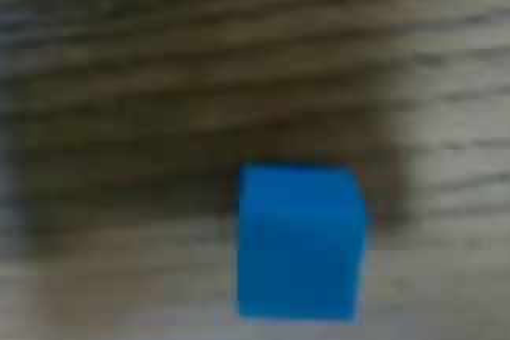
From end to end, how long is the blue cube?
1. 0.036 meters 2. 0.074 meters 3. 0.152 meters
1

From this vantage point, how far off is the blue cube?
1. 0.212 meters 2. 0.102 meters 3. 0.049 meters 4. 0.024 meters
2

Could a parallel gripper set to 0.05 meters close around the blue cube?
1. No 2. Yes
2

